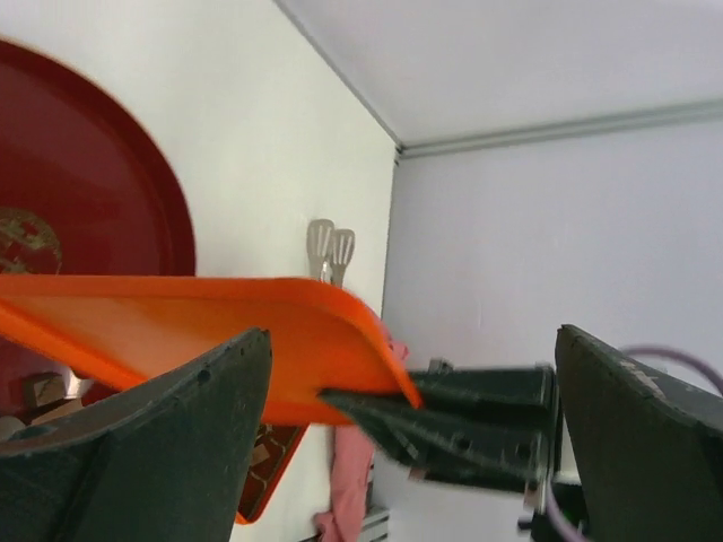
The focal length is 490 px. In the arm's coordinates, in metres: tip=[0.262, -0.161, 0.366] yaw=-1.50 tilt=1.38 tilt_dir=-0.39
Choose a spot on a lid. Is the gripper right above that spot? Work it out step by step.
Lid: pixel (122, 326)
Where the gripper would land: (62, 345)
Offset right in the image ~ -0.001 m
Offset up in the image ~ 0.007 m
Image right, in the arm's axes = (cos(yaw), sin(yaw)) = (cos(-1.50), sin(-1.50)) = (0.071, -0.997)
Image up, in the arm's axes = (-sin(yaw), cos(yaw)) = (0.997, 0.071)
Move = offset right * image right + offset up * image up = -0.001 * (0.071, -0.997) + 0.007 * (0.997, 0.071) = (0.007, 0.001) m
New position = tip + move = (0.262, -0.161) + (0.007, 0.001) = (0.269, -0.160) m
Length of the move = sqrt(0.007**2 + 0.001**2) = 0.007 m
Lined up (within 0.02 m)? 0.007 < 0.02, so yes
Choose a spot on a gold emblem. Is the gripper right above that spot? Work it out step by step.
Gold emblem: pixel (6, 242)
Where the gripper would land: (62, 345)
Offset right in the image ~ 0.058 m (measured parallel to the ground, though from here the point appears left of the landing spot)
Offset up in the image ~ 0.081 m
Image right, in the arm's axes = (cos(yaw), sin(yaw)) = (cos(-1.50), sin(-1.50)) = (0.071, -0.997)
Image up, in the arm's axes = (-sin(yaw), cos(yaw)) = (0.997, 0.071)
Move = offset right * image right + offset up * image up = 0.058 * (0.071, -0.997) + 0.081 * (0.997, 0.071) = (0.085, -0.052) m
New position = tip + move = (0.262, -0.161) + (0.085, -0.052) = (0.347, -0.213) m
Length of the move = sqrt(0.085**2 + (-0.052)**2) = 0.100 m
Lined up (within 0.02 m)? 0.100 >= 0.02, so no
